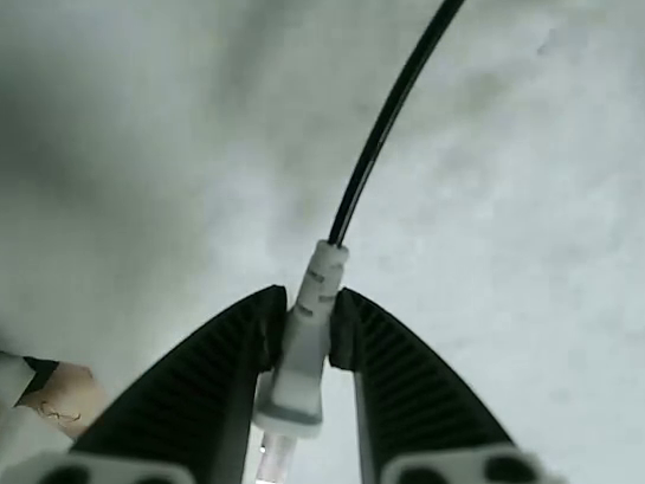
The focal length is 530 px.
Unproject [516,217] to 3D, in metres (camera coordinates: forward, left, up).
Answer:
(0.156, -0.057, 0.007)

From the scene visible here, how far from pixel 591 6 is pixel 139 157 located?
0.124 metres

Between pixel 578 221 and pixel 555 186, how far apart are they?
0.014 m

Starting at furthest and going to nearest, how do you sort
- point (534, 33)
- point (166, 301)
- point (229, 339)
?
1. point (166, 301)
2. point (534, 33)
3. point (229, 339)

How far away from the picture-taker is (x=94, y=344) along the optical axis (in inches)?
6.54

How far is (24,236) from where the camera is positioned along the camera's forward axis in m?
0.152

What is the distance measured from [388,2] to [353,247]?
0.067m

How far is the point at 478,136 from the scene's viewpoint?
14.7 cm

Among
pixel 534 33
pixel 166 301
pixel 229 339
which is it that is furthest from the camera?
pixel 166 301

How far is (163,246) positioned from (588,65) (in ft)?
0.416

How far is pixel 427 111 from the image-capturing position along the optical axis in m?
0.144

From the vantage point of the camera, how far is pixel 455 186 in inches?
5.98

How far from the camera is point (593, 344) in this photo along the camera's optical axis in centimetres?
17.5

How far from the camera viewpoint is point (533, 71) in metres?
0.141

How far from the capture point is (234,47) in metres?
0.135

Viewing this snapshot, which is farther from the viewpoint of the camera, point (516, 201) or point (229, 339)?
point (516, 201)

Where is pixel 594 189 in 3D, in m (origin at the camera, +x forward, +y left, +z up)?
(0.154, -0.079, 0.015)

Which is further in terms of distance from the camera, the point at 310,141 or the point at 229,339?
the point at 310,141

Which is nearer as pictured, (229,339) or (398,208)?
(229,339)

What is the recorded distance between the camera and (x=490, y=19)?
135mm

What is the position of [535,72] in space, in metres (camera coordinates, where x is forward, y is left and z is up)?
(0.141, -0.057, 0.045)

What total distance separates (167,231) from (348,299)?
0.195 feet

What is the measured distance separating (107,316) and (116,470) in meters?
0.095
